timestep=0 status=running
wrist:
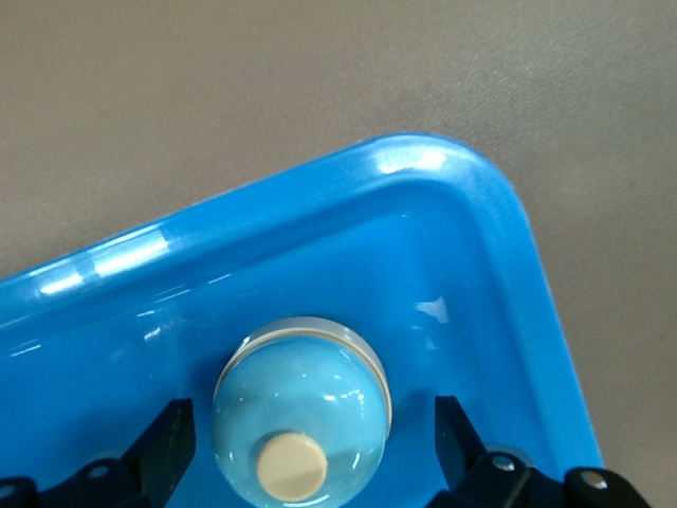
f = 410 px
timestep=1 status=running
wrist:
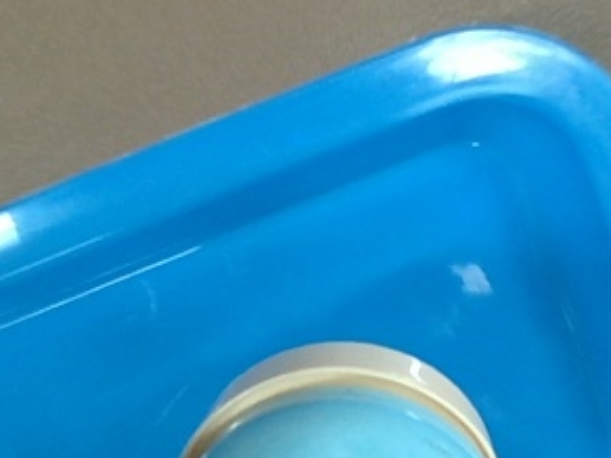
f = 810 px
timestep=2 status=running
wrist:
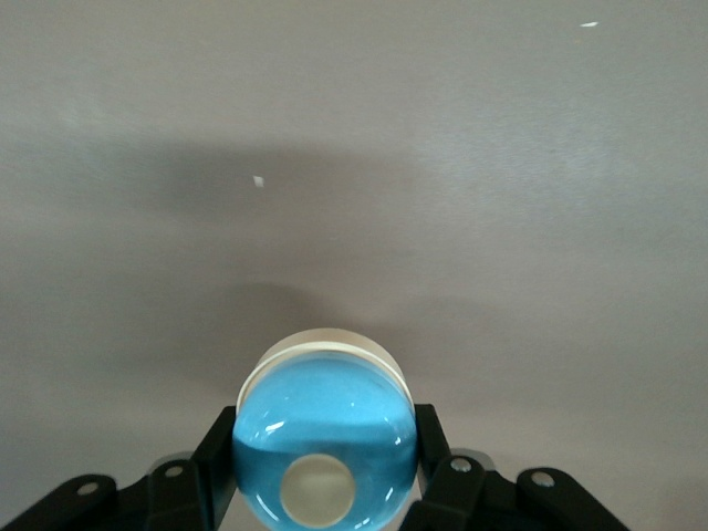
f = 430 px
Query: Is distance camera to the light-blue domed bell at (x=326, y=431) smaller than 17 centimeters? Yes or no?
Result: yes
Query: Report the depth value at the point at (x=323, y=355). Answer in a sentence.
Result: Looking through the camera, the point at (x=323, y=355) is about 13.3 centimeters away.
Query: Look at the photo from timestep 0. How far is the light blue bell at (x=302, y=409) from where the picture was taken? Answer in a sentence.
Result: The distance from the camera to the light blue bell at (x=302, y=409) is 11.8 centimeters.
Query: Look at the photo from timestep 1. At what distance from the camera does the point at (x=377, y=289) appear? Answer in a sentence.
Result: The point at (x=377, y=289) sits 19.4 centimeters from the camera.
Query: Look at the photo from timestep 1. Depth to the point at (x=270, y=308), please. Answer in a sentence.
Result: In camera coordinates, the point at (x=270, y=308) has a depth of 19.7 centimeters.
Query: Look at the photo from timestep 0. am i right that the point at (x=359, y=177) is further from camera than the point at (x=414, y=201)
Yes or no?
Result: no
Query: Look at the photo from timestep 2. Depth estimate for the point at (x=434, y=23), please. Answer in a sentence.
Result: The point at (x=434, y=23) has a depth from the camera of 19.0 centimeters.
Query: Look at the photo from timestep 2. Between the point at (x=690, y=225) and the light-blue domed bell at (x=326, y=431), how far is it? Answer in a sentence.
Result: Measured in 3D, the distance from the light-blue domed bell at (x=326, y=431) to the point at (x=690, y=225) is 20.4 centimeters.
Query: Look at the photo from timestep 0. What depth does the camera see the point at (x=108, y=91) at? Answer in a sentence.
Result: The z-distance from the camera to the point at (x=108, y=91) is 14.5 centimeters.
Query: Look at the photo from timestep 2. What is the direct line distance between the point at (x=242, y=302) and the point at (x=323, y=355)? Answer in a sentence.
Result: The straight-line distance between the point at (x=242, y=302) and the point at (x=323, y=355) is 10.1 centimeters.
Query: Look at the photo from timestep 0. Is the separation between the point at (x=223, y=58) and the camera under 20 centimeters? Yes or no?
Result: yes
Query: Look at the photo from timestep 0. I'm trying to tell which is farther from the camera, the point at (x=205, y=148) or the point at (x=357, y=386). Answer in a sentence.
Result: Between the point at (x=205, y=148) and the point at (x=357, y=386), the greater distance from the camera belongs to the point at (x=205, y=148).
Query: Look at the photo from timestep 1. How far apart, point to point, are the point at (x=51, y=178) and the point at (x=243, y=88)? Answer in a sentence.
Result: distance from the point at (x=51, y=178) to the point at (x=243, y=88) is roughly 5.0 centimeters
